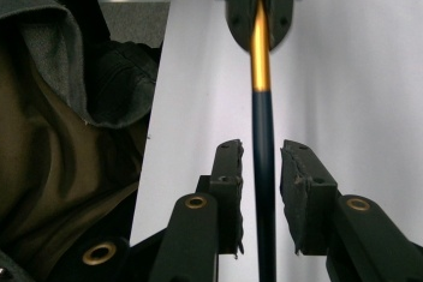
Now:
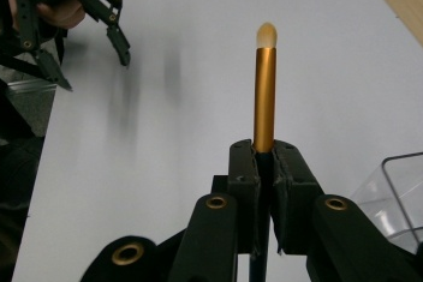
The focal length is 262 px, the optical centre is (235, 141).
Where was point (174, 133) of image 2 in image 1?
[348, 70]
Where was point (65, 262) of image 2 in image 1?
hidden
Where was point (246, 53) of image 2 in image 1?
out of view
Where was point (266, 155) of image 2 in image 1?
on the gripper
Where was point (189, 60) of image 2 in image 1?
out of view
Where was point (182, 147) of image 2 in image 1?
[359, 90]
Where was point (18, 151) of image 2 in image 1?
[114, 55]
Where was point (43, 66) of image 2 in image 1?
out of view
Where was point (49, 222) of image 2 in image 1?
[176, 154]
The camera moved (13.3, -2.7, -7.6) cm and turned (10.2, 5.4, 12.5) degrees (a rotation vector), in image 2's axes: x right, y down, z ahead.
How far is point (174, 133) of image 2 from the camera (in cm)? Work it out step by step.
Match in image 1: (348, 70)
Lens distortion: small
Corrected for the turn = (348, 70) rotated by (-10.2, -5.4, -12.5) degrees = (305, 101)
Shift in x = 305 - 174 = 131 px
Pixels from centre = 305 - 235 = 70 px
Depth = (focal length × move right - pixels from centre × move ahead) / shift = (262 × 13.3 - 70 × (-7.6)) / 131 = (3484.6 - (-532)) / 131 = 4016.6 / 131 = 30.7 cm
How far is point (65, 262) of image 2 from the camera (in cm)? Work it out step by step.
Match in image 1: hidden, so can't triangulate
Estimated depth ≈ 24.4 cm
